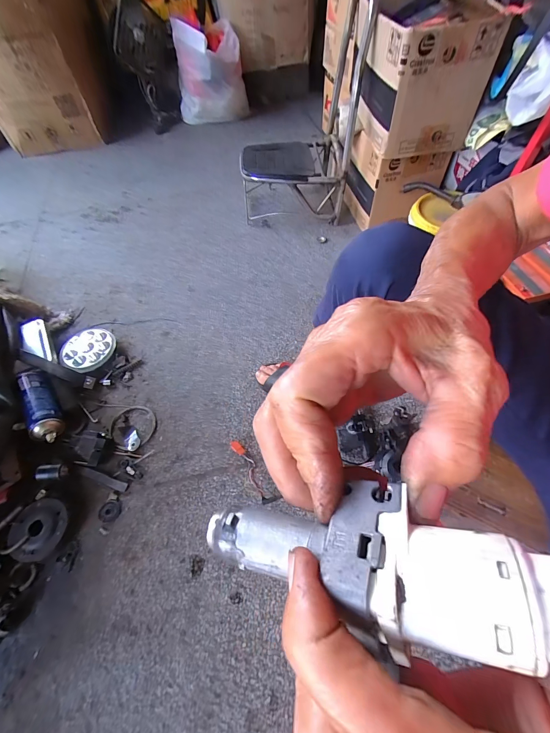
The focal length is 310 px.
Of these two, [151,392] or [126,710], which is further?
[151,392]

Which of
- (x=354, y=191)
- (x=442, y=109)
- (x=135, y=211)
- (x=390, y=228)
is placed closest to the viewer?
(x=390, y=228)

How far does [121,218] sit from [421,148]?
987mm

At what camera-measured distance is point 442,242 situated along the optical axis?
23.0cm

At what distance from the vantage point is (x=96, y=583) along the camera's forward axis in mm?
540

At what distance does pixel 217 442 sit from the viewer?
2.184ft

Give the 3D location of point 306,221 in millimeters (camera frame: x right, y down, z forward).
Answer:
(105, -488, 1032)

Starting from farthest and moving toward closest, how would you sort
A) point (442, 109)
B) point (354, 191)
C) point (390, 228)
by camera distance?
point (354, 191)
point (442, 109)
point (390, 228)

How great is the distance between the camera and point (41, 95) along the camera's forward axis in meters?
1.172

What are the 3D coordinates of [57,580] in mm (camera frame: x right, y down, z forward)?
(-384, 379, 541)

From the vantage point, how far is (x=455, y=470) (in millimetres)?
98

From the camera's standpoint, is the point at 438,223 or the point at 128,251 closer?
the point at 438,223

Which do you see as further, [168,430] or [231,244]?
[231,244]

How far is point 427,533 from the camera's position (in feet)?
0.300

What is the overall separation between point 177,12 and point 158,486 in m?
1.602

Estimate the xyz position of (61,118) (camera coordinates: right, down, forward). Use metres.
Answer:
(-0.875, -1.013, 1.251)

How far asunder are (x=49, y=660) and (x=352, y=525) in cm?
68.9

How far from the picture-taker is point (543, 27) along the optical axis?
1.809ft

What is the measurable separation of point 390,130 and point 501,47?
0.226 metres

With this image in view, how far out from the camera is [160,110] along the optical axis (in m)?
1.383

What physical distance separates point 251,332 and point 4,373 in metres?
0.560

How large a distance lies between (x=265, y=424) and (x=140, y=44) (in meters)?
1.702

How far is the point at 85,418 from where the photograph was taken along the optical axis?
0.699 metres
